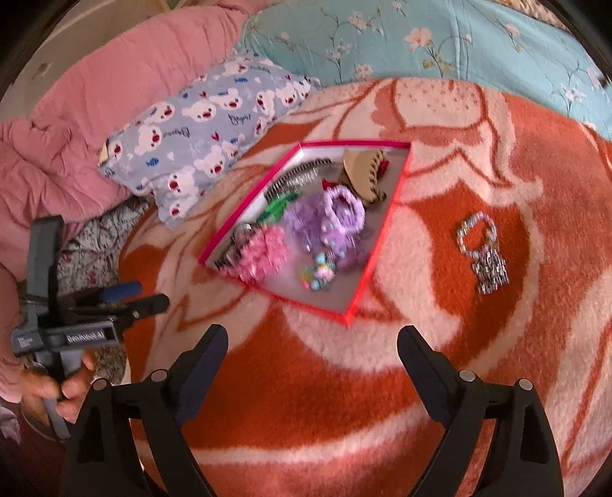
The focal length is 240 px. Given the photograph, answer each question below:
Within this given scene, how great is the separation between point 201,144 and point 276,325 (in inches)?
15.90

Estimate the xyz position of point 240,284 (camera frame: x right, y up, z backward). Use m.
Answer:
(-0.081, -0.024, -0.264)

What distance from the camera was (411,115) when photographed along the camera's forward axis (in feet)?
1.191

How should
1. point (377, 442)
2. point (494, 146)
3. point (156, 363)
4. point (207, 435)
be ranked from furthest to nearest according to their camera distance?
point (494, 146)
point (156, 363)
point (207, 435)
point (377, 442)

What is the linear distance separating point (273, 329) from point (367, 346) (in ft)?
0.298

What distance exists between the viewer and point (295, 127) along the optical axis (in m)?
0.490

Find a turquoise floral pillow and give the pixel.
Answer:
[421,42]

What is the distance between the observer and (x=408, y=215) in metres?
0.255

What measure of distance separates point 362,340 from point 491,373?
0.384 feet

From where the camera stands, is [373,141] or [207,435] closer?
[207,435]

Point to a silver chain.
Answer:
[490, 272]

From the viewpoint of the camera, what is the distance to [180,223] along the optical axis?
422 millimetres

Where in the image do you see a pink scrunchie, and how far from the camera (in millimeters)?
(264, 254), 253 millimeters

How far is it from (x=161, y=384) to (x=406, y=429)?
0.166 meters

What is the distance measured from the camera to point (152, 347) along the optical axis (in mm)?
262

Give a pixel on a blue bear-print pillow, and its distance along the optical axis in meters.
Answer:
[207, 122], 0.398 meters

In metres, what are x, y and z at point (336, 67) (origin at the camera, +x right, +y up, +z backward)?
(0.067, 0.507, -0.452)

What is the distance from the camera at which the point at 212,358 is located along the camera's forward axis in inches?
3.37

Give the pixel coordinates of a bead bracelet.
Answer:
[476,235]

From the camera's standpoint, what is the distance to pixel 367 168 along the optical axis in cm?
27.8

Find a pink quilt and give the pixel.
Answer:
[96, 99]

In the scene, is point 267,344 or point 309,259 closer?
point 267,344

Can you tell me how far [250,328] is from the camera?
0.229m
